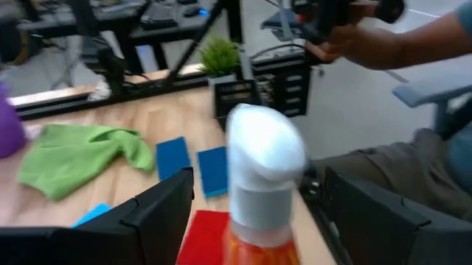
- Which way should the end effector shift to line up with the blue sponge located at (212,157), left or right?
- left
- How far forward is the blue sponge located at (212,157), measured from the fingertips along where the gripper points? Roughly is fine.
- approximately 32 cm
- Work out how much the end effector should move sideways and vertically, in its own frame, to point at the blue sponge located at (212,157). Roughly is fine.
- left 6 cm; down 14 cm
